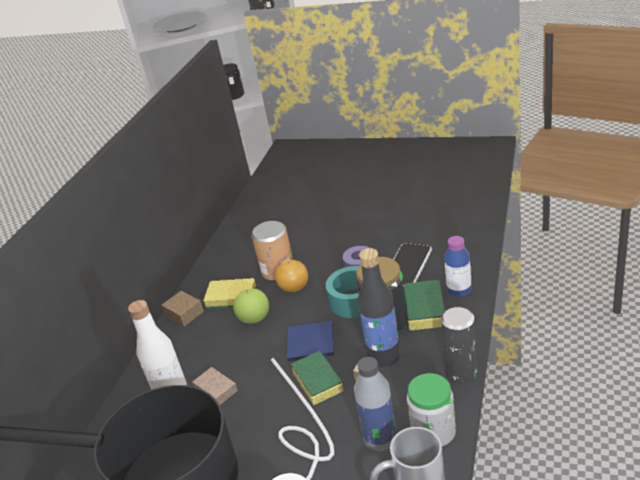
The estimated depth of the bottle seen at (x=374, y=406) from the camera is 1.10 m.
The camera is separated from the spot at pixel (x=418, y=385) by 1.12 m.
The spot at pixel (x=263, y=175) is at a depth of 1.96 m.
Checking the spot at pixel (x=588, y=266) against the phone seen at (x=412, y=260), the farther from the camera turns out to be the spot at pixel (x=588, y=266).
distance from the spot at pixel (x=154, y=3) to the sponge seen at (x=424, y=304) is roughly 1.60 m
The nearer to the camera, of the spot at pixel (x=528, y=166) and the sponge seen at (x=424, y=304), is the sponge seen at (x=424, y=304).
